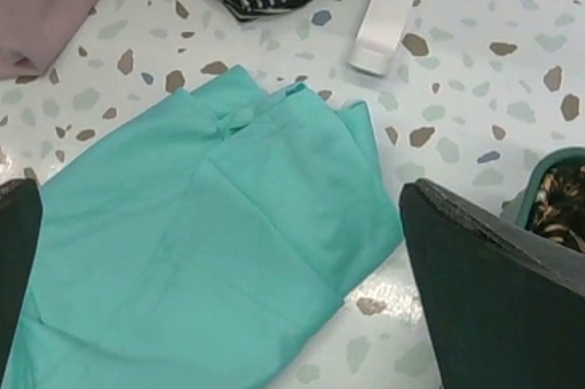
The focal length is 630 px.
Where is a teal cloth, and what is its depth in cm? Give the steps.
Location: (207, 236)
Edge pixels: (105, 139), (263, 384)
Apparent size = sqrt((263 - 105)**2 + (384 - 139)**2) = 292 px
Real size ~ 18.8 cm
Distance from the camera = focal length * real size / apparent size = 630 * 18.8 / 292 = 40.6 cm
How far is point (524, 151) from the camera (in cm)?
42.3
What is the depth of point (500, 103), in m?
0.437
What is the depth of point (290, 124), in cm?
38.9
